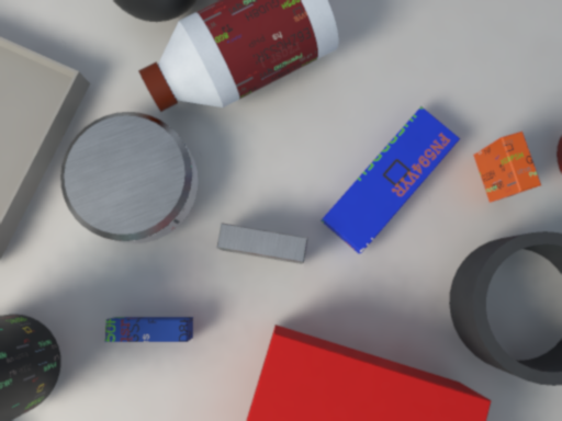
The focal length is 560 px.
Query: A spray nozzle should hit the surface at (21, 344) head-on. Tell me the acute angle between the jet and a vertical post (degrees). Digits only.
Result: 90
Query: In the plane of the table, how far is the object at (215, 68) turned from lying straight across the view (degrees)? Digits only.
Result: 28
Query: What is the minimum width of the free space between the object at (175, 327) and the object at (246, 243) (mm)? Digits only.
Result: 49
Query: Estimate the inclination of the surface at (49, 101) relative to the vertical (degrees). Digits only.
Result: 90
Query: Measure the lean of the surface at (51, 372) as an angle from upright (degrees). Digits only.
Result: 0
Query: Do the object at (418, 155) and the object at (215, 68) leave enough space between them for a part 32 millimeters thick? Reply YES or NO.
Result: YES
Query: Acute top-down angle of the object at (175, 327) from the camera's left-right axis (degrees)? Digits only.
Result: 0
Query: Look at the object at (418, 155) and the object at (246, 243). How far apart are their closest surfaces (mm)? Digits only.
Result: 17
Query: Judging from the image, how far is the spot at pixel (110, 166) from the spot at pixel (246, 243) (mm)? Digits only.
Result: 101
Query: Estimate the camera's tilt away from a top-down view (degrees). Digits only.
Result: 7
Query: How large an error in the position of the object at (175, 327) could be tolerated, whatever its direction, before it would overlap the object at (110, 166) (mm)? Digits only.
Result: 49
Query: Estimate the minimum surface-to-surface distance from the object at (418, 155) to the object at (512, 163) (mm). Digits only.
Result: 16
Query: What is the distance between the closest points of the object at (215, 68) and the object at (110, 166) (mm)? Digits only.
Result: 5
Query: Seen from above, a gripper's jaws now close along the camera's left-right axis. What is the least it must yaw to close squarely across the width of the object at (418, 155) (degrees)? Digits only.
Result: 40
